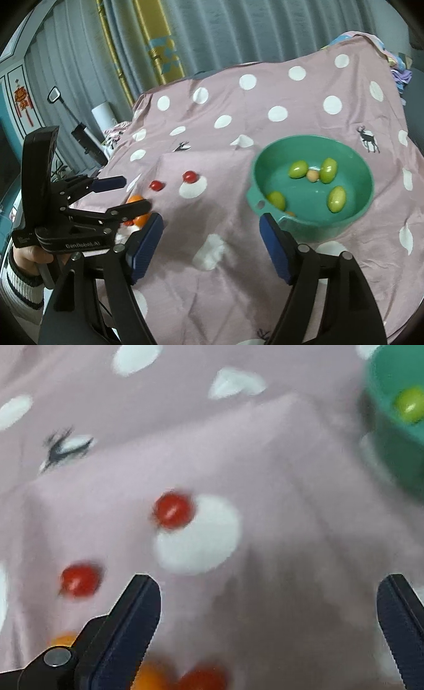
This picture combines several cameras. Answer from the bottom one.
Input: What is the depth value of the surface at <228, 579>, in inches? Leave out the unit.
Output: 10.7
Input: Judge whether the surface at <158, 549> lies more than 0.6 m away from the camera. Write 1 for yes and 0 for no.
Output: 0
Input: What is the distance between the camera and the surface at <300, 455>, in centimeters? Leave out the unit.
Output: 30.3
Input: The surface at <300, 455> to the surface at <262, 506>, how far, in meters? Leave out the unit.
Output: 0.053
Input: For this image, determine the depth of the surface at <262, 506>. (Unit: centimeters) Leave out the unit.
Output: 30.0
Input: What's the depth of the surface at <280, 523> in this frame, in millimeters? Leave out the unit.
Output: 286
